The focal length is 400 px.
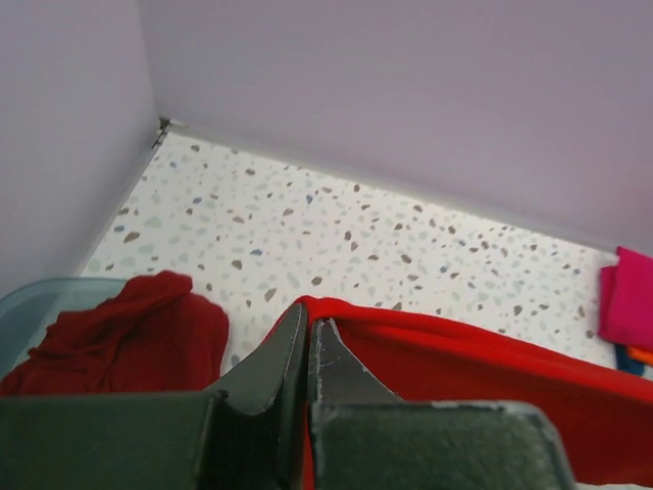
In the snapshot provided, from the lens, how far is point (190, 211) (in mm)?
677

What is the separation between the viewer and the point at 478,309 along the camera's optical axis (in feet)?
2.260

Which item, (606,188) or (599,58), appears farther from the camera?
(606,188)

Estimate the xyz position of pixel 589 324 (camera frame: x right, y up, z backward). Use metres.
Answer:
(0.471, -0.139, -0.723)

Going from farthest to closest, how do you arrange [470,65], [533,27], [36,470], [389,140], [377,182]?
[377,182] → [389,140] → [470,65] → [533,27] → [36,470]

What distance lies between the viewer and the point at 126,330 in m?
0.505

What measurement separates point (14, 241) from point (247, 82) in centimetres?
42.6

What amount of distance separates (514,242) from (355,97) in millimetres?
424

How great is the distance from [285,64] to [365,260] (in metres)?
0.355

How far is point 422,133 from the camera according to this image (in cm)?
71.7

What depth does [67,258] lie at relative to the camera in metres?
0.581

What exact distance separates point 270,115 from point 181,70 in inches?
6.75

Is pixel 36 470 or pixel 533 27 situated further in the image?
pixel 533 27

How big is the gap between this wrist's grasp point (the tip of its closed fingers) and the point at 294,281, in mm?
501

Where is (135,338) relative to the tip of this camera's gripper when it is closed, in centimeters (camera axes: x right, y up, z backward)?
(-25.3, -9.4, -37.2)

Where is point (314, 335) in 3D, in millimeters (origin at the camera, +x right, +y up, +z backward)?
(-5, -24, -110)

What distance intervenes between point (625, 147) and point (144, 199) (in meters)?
0.827

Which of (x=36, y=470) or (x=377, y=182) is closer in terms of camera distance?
(x=36, y=470)

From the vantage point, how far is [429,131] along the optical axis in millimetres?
711

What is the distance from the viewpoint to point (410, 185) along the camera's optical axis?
81.0 centimetres

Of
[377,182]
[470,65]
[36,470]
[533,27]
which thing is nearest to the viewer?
[36,470]

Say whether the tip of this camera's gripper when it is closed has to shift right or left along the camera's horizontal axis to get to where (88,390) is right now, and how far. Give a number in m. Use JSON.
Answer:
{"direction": "left", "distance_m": 0.291}

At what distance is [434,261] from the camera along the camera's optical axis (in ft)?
2.383

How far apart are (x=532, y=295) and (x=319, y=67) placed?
1.813 feet

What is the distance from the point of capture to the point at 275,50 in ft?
2.091

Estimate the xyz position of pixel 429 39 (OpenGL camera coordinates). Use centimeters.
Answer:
(14.2, 31.0, -58.5)

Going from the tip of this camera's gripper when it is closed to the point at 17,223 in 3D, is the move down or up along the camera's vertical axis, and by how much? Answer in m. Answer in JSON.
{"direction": "up", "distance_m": 0.055}
